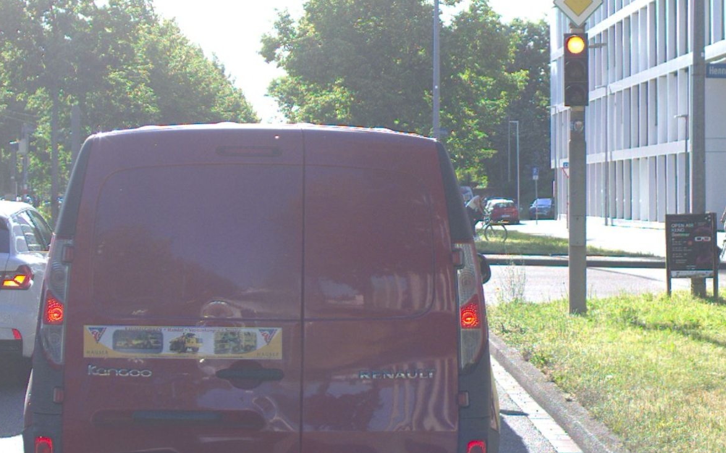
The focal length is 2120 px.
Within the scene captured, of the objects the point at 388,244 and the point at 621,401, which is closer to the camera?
the point at 388,244

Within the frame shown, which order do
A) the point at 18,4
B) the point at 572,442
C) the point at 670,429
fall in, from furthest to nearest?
the point at 18,4
the point at 572,442
the point at 670,429

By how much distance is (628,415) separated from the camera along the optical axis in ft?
43.4

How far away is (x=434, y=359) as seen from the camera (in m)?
7.53

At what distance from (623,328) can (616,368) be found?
4.30 metres

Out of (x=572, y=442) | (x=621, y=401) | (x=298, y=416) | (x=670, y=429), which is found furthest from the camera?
(x=621, y=401)

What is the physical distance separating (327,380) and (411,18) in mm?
59028

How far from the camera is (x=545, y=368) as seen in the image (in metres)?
17.4

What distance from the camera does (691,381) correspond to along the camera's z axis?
50.3 feet

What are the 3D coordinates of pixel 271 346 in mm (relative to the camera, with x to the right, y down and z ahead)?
(-324, 421, 7474)

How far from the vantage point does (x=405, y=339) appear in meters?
7.50

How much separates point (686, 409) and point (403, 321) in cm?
624

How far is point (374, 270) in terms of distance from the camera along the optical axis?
7.49 meters

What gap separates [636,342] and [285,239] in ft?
40.3

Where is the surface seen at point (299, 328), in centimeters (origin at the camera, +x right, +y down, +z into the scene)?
(-22, 36, 746)

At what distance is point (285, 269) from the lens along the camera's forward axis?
7.49 m

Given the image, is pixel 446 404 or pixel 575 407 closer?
pixel 446 404

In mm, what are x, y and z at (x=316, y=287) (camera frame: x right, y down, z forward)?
(-165, 213, 7463)

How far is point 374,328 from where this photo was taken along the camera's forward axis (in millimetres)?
7483

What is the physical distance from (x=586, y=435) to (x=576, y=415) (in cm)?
80

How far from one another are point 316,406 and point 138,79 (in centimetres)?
6169

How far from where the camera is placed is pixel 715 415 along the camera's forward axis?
43.0 feet
